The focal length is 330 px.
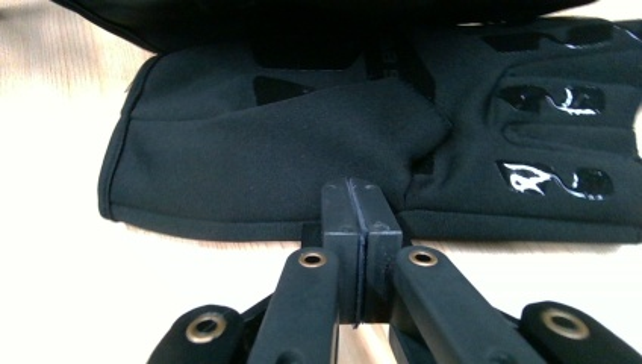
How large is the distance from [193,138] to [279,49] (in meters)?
0.068

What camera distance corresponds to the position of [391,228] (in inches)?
3.02

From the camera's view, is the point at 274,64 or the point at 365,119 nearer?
the point at 365,119

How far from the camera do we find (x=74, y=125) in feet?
0.539

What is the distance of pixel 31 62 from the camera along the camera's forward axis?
0.188 m

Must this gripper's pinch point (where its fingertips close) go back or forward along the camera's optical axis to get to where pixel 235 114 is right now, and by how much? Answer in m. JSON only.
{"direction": "forward", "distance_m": 0.030}

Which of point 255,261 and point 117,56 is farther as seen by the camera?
point 117,56

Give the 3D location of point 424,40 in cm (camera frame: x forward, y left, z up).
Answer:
(16.9, -5.4, 7.3)

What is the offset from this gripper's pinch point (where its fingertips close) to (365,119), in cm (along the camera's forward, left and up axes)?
(2.4, -1.0, 3.2)

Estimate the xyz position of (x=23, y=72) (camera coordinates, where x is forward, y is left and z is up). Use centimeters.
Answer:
(18.5, 16.8, 6.2)

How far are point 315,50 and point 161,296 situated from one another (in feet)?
0.434

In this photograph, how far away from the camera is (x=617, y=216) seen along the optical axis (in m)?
0.109

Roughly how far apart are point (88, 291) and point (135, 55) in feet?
0.415

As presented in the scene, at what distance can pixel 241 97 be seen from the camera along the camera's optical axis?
0.503 feet

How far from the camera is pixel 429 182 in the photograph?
0.405ft

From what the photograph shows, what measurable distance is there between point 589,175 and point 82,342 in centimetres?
19.5

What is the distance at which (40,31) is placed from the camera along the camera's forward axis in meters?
0.200

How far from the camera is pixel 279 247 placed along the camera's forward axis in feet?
0.374

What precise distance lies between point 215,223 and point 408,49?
0.127 metres

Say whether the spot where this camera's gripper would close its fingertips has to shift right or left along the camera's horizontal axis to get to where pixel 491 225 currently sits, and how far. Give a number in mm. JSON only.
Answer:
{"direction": "right", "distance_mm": 51}

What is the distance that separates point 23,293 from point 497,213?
0.183 metres

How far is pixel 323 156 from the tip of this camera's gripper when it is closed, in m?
0.023

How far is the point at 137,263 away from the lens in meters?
0.129

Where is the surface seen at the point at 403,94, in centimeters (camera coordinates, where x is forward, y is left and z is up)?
(14.8, -3.7, 3.9)

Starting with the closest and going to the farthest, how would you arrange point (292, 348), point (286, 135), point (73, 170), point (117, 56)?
point (292, 348) < point (286, 135) < point (73, 170) < point (117, 56)

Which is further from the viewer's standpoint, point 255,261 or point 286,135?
point 286,135

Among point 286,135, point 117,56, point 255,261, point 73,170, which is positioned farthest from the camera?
point 117,56
